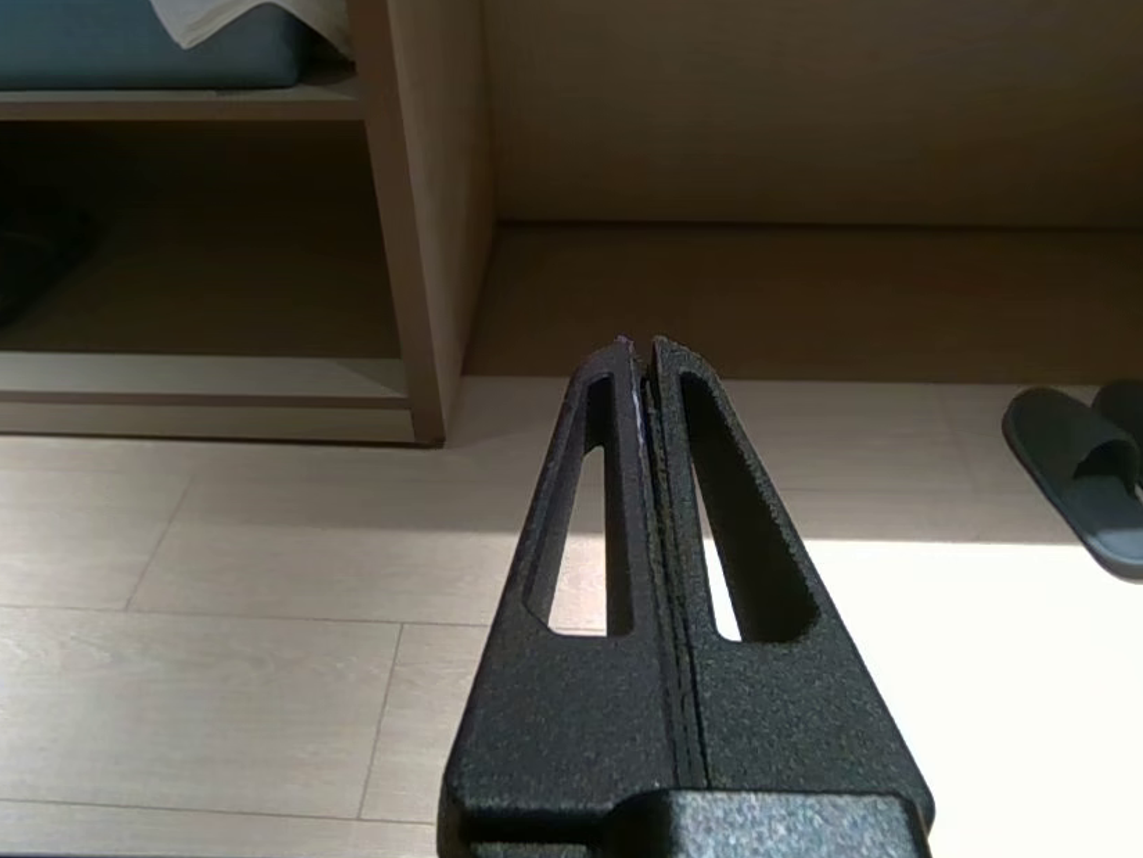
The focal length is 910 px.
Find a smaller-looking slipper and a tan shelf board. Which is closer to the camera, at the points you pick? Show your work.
Smaller-looking slipper: at (1073, 447), depth ≈ 99.7 cm
Tan shelf board: at (320, 100), depth ≈ 82.4 cm
Depths: 82.4 < 99.7
Closer: tan shelf board
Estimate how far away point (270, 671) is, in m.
0.860
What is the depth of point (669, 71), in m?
1.294
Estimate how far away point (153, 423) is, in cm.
108.4
